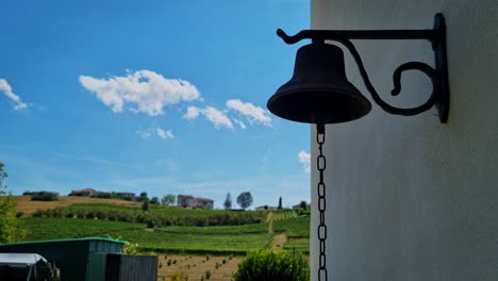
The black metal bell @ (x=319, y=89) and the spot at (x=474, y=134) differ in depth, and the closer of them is the spot at (x=474, y=134).
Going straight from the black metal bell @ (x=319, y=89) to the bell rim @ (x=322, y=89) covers 0.6 cm.
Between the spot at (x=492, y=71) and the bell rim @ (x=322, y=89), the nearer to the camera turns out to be the spot at (x=492, y=71).
